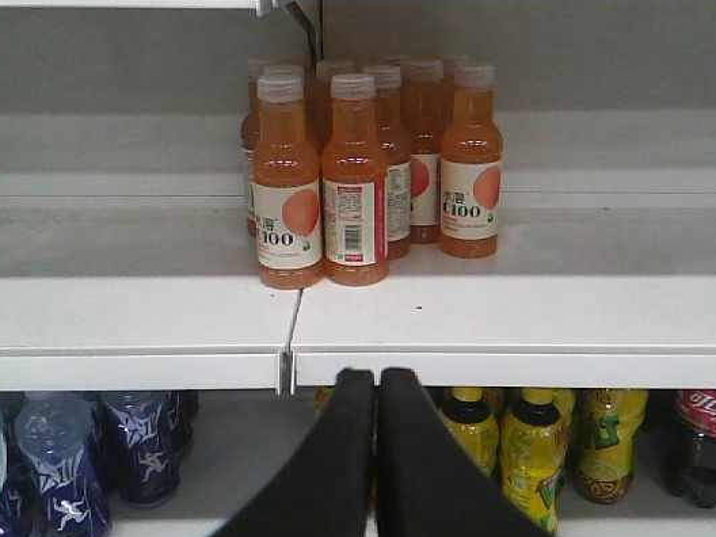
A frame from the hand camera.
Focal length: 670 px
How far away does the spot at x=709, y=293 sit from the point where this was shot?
24.7 in
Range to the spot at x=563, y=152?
32.4 in
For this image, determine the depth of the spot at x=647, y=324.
22.6 in
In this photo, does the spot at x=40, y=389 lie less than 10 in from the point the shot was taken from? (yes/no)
no
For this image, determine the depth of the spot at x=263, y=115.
23.5 in
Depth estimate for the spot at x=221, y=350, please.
22.0 in
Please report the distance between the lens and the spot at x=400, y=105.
26.2 in
